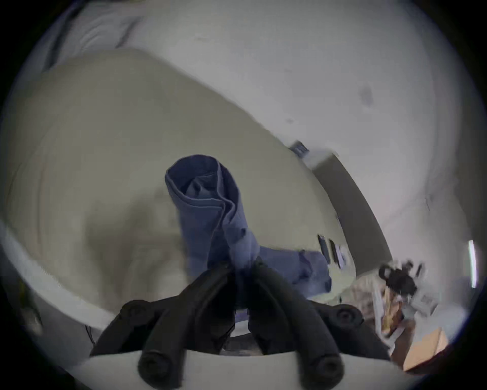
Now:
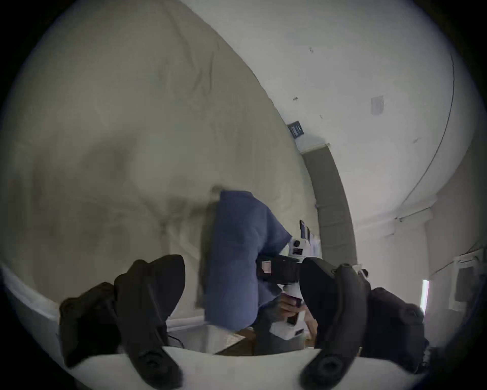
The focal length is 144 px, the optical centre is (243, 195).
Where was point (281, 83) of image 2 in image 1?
[270, 111]
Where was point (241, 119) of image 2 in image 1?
[232, 164]
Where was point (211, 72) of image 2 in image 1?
[197, 132]
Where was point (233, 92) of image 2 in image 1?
[221, 142]
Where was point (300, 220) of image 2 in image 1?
[319, 235]
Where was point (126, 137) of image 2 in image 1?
[145, 203]
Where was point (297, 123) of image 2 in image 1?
[298, 142]
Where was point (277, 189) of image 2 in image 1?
[280, 213]
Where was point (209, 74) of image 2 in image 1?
[196, 135]
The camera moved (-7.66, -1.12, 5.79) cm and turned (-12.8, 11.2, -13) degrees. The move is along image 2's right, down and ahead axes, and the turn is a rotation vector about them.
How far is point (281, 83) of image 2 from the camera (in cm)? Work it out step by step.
Match in image 1: (270, 111)
Lens distortion: too large to triangulate
Estimated depth ≈ 84.1 cm
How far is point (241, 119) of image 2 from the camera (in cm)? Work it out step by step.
Match in image 1: (232, 164)
Lens distortion: too large to triangulate
Estimated depth ≈ 32.9 cm
